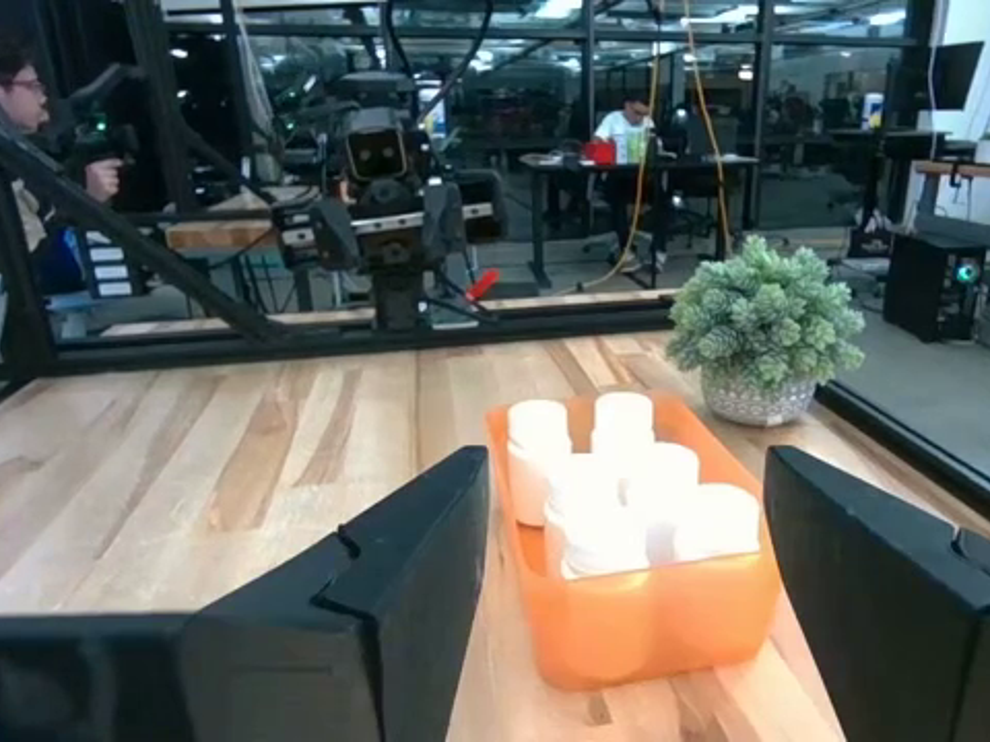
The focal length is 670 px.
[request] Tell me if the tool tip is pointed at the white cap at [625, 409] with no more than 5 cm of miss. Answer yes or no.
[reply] no
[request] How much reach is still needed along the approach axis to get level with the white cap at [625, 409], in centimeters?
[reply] 28
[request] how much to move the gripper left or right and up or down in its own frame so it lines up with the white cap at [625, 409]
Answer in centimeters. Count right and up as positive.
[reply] (2, -11)
